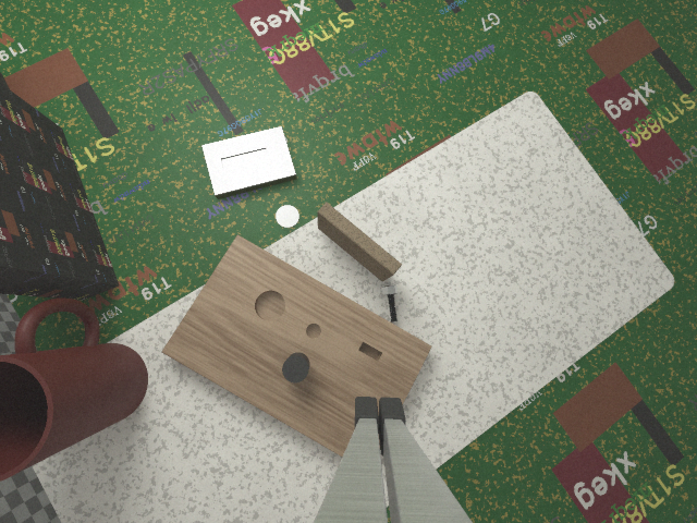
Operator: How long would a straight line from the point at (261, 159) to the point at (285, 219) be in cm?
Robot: approx. 6 cm
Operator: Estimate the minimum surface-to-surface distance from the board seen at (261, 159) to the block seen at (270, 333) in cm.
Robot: approx. 5 cm
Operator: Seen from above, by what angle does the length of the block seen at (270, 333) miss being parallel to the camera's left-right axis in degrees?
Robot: approx. 29°
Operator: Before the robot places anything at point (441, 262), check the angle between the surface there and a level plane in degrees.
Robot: approx. 0°
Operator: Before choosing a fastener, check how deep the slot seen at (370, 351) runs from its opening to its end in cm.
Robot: approx. 1 cm
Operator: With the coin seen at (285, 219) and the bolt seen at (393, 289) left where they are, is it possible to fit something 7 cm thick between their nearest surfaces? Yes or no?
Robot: yes
